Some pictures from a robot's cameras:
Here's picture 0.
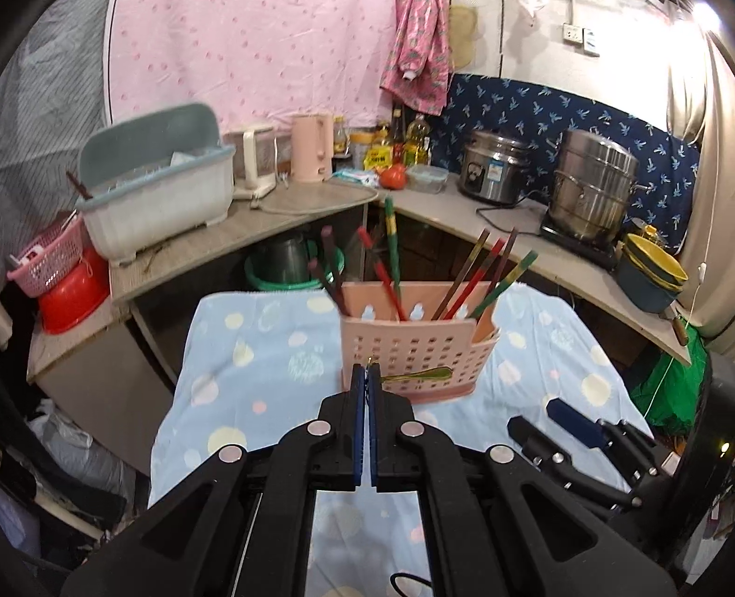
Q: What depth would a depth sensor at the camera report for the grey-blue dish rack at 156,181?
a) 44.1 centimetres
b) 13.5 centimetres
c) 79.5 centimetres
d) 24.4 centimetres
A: a
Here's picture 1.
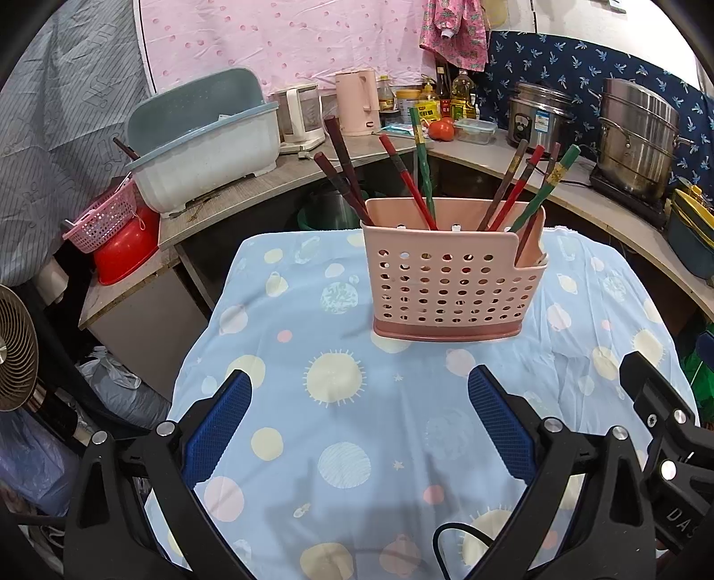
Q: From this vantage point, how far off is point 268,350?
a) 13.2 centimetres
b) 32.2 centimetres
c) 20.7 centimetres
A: b
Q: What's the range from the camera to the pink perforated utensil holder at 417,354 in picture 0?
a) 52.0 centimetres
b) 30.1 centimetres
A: b
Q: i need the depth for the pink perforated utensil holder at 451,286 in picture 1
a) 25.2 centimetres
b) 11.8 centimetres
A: a
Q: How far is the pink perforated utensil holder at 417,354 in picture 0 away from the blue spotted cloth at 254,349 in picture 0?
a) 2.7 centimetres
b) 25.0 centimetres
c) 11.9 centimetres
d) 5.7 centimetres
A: b
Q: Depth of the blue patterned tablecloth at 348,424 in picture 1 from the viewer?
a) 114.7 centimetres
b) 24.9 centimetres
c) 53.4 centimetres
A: b
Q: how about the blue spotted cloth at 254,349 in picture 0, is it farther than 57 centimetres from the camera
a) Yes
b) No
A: b
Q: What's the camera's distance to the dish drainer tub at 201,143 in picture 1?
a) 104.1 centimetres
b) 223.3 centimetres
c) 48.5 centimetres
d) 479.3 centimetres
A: c
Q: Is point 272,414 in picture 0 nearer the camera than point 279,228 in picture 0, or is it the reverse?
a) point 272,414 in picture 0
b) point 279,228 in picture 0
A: a
